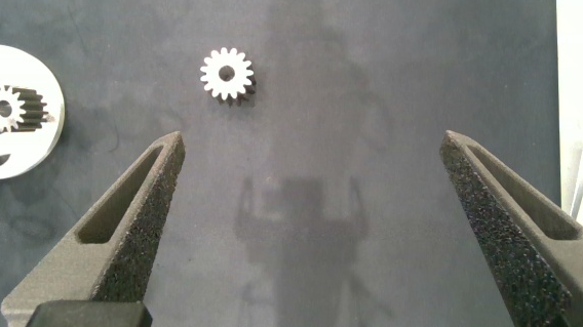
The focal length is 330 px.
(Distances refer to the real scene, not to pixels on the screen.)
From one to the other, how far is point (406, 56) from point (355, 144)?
0.350 ft

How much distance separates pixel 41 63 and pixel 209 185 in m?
0.216

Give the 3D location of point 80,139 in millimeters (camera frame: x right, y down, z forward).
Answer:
(-219, -25, 337)

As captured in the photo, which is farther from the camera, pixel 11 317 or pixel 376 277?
pixel 376 277

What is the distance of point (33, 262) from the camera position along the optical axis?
0.331 metres

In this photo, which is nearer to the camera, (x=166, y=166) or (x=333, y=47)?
(x=166, y=166)

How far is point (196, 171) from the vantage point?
1.114ft

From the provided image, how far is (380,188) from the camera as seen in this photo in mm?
344

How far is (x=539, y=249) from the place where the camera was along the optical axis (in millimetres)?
78

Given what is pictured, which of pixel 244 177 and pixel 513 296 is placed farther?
pixel 244 177

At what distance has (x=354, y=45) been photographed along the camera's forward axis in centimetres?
34.8

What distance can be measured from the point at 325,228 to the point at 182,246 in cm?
14.7

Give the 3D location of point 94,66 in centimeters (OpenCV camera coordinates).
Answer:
(-20.7, -10.2, 34.0)

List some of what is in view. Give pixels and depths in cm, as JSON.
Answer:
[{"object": "plate", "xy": [36, 85], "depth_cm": 33.0}, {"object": "smaller gear", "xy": [226, 73], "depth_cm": 32.2}]

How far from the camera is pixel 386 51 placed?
0.348 meters

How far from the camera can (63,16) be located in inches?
13.41

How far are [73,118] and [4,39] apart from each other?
0.113 m

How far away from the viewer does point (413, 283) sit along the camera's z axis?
0.342 m
